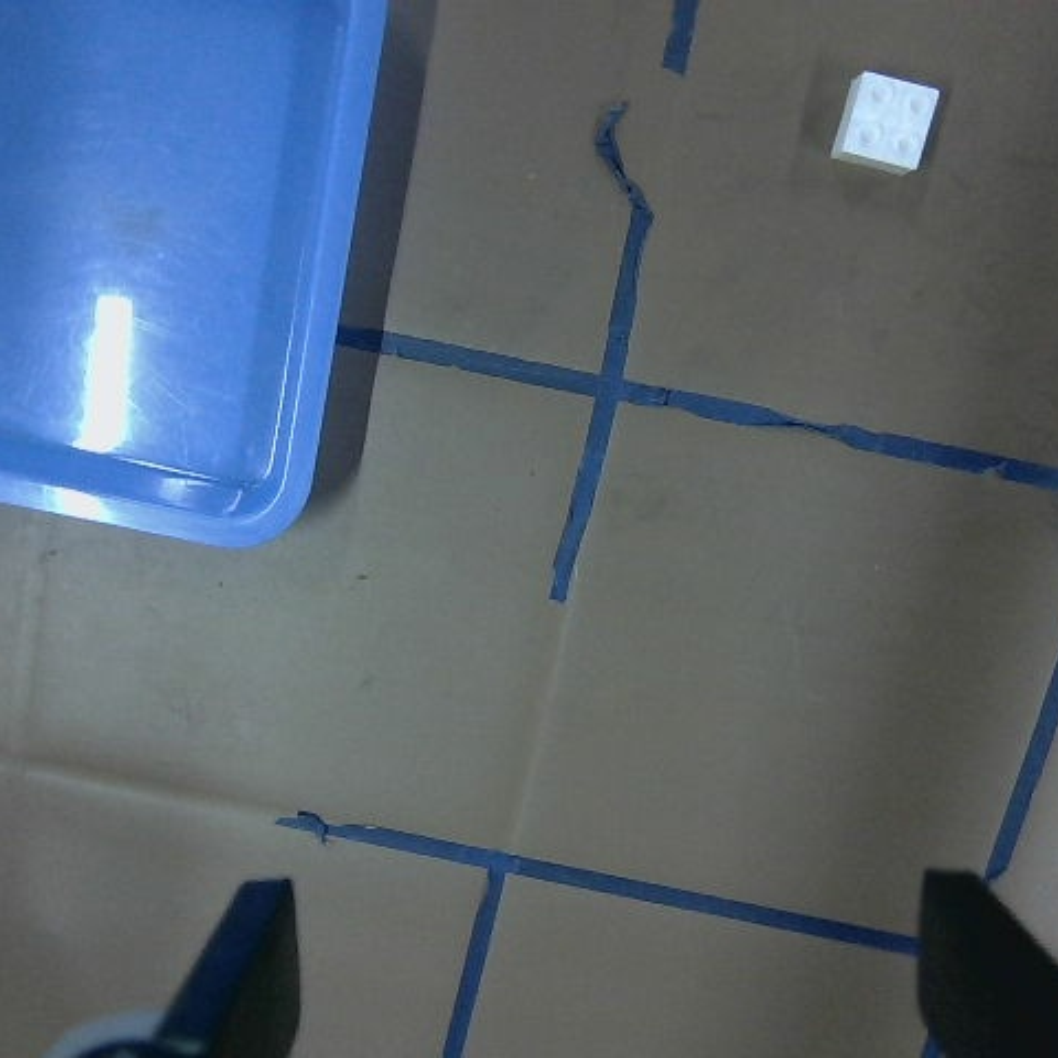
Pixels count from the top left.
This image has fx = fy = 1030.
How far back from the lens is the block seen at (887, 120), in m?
Estimated at 0.412m.
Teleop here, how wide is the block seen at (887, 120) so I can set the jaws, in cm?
Somewhere near 3.4cm.
